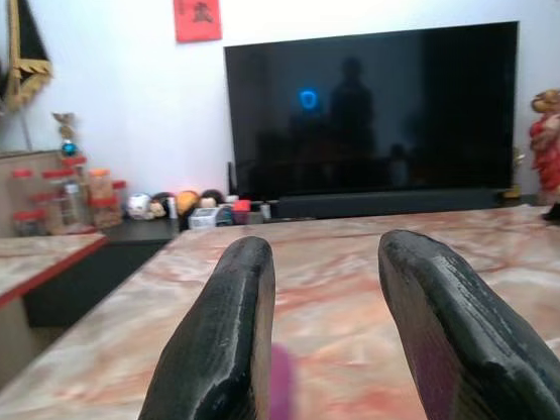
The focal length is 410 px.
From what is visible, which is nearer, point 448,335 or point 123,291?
point 448,335

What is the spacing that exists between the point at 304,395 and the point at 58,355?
281mm

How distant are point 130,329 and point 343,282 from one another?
275 mm

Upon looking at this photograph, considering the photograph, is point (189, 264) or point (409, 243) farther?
point (189, 264)

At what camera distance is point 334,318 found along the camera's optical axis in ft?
1.518

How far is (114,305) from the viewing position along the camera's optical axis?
1.824ft

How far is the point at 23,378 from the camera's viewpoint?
41.1 centimetres

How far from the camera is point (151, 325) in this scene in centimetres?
49.0

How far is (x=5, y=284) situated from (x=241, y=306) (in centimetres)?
80.1

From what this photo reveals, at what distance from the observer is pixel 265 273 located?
8.7cm

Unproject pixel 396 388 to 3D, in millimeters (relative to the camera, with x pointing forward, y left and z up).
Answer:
(338, -96, -148)

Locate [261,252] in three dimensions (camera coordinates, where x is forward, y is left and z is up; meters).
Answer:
(0.092, 0.004, -0.010)

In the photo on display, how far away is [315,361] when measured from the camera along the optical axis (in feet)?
1.263

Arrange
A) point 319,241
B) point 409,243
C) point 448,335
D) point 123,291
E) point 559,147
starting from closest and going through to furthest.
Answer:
point 448,335
point 409,243
point 123,291
point 319,241
point 559,147

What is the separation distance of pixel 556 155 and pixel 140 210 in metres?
1.540

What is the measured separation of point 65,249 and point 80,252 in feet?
0.118

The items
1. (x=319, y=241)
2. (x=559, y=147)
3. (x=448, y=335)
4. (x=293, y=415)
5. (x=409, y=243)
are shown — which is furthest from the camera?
(x=559, y=147)

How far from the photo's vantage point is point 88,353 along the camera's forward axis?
0.442 metres

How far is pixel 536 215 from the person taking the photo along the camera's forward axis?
81.3 cm

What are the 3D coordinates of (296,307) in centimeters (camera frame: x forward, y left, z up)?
(49.9, -1.9, -11.9)

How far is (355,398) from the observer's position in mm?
332

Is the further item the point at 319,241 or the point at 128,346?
the point at 319,241

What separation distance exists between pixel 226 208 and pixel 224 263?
1.414m
